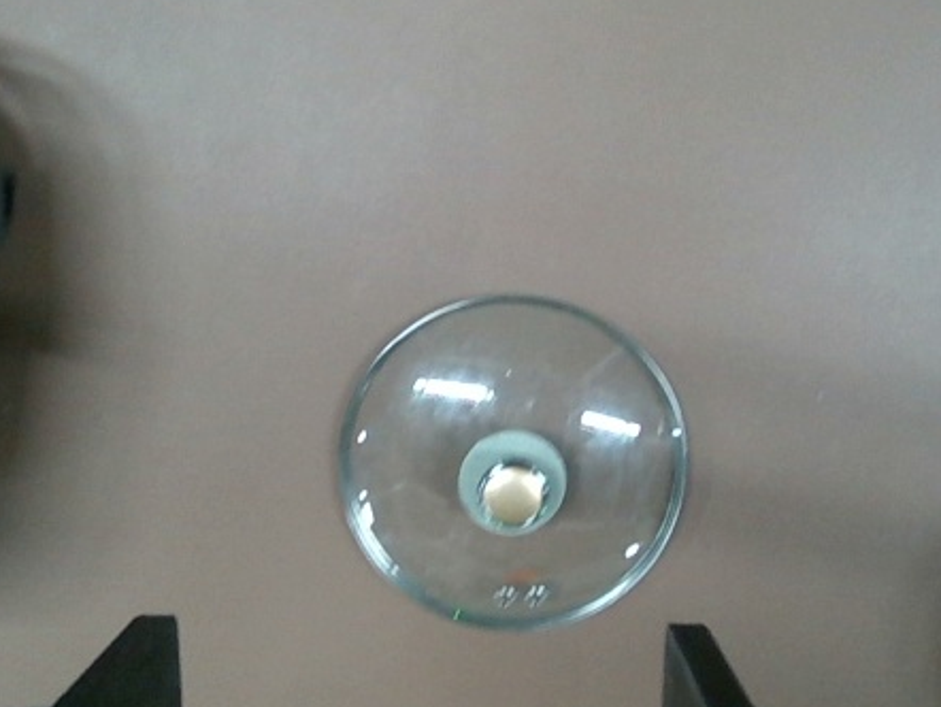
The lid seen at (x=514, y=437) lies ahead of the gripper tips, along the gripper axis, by 15.1 inches.
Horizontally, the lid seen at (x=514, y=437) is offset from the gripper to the right.
